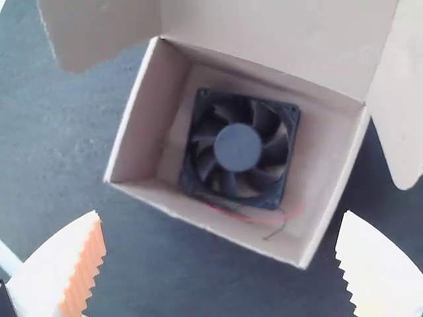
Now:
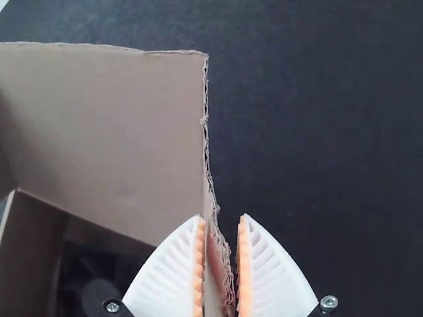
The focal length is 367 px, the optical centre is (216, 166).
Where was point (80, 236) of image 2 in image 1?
[205, 85]
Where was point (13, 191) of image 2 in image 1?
[156, 37]
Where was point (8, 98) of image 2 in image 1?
out of view
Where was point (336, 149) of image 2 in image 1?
out of view
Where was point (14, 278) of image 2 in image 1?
[141, 130]
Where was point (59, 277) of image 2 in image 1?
[190, 124]
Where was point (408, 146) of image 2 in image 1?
out of view
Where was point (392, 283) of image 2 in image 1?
out of view
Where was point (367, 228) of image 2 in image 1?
out of view
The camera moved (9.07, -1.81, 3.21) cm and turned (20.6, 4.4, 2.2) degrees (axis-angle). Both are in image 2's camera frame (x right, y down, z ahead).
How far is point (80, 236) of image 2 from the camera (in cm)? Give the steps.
Match in image 1: (205, 85)
Lens distortion: too large to triangulate
Depth by eye ≈ 32.0 cm
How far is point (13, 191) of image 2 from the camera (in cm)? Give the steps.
Match in image 1: (156, 37)
Lens distortion: too large to triangulate
Depth by eye ≈ 24.7 cm
